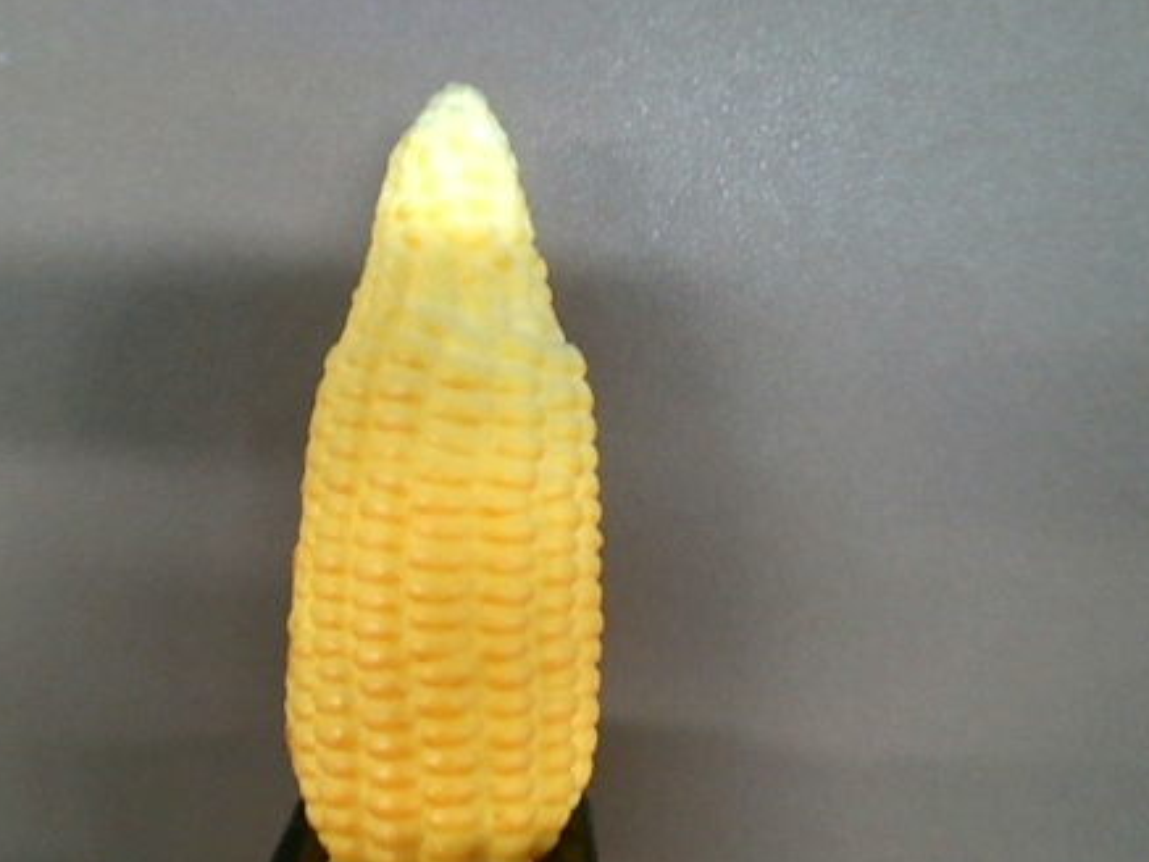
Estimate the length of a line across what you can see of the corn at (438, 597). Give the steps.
Actual size ≈ 4.1 cm
Edges: (296, 591), (598, 604)
Size in the image = sqrt((598 - 296)^2 + (604 - 591)^2) = 302 px
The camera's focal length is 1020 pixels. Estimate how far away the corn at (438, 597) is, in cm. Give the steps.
Depth = focal length * actual size / size in the image = 1020 * 4.1 / 302 = 13.8 cm
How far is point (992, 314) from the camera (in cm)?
15.9
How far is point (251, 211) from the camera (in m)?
0.160
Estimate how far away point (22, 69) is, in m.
0.157
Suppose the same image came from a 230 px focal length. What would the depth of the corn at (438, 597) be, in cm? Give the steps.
Depth = focal length * actual size / size in the image = 230 * 4.1 / 302 = 3.1 cm
